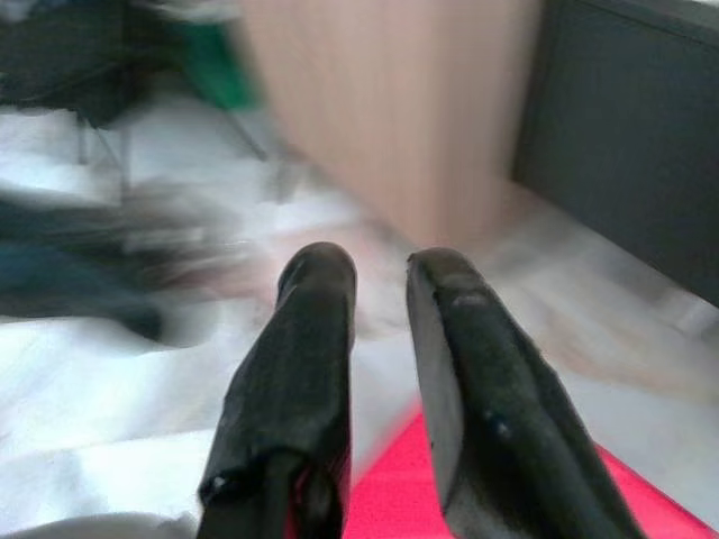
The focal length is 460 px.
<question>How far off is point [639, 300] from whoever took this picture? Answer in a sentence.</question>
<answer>The distance from the camera to point [639, 300] is 875 mm.</answer>
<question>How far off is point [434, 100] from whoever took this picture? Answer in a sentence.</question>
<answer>The distance from the camera to point [434, 100] is 564 mm.</answer>
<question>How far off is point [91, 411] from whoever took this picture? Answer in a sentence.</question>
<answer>The distance from the camera to point [91, 411] is 918 mm.</answer>
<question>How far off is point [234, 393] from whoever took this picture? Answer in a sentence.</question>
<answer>The distance from the camera to point [234, 393] is 64 mm.</answer>
